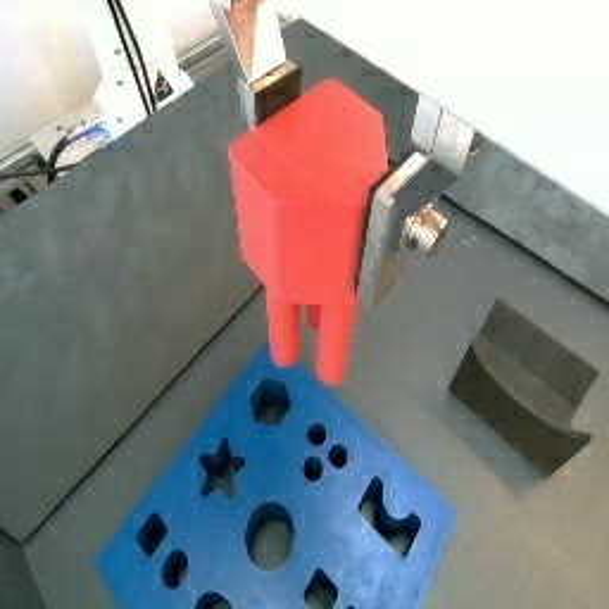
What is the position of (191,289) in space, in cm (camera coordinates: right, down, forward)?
(-13.1, -1.7, 46.1)

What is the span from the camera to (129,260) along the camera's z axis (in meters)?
0.420

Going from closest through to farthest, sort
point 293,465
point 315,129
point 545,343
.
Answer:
1. point 315,129
2. point 293,465
3. point 545,343

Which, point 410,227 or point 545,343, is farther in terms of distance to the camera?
point 545,343

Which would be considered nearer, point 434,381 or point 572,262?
point 434,381

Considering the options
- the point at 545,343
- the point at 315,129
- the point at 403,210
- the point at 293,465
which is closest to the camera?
the point at 403,210

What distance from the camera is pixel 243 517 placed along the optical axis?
33.5cm

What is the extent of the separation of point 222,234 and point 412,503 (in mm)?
322

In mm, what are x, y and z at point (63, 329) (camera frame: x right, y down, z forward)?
(-244, 17, 385)

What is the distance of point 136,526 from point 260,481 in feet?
0.374

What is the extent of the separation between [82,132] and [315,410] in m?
0.517

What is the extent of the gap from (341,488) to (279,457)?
0.062 meters

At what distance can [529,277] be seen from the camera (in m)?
0.522

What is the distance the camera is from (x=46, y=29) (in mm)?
629

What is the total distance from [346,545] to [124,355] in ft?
0.924

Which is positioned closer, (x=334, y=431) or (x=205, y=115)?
(x=334, y=431)

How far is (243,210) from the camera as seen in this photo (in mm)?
139

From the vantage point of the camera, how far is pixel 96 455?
1.330 ft

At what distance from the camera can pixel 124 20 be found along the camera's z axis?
47.2cm

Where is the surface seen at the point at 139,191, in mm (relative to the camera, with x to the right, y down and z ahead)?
(-181, -99, 424)

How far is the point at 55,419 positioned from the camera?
15.08 inches

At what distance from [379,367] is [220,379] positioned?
0.643 feet

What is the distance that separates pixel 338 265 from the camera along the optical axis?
13.6 cm
